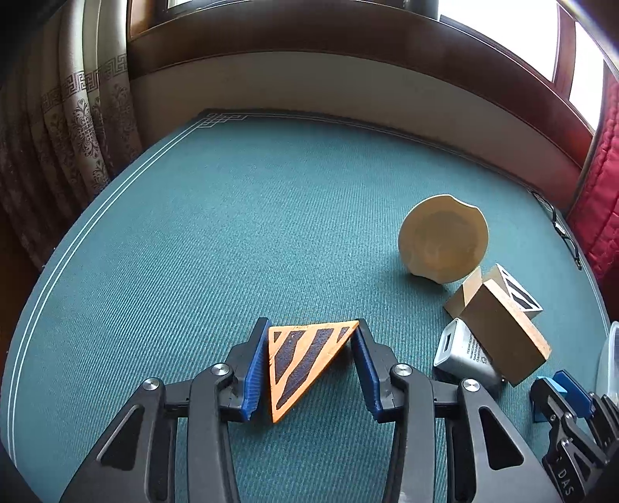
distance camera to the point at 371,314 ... 0.141 m
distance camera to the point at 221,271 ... 0.152 m
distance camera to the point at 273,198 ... 0.203 m
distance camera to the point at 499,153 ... 0.328 m
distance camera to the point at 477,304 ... 0.107 m
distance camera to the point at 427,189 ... 0.240 m
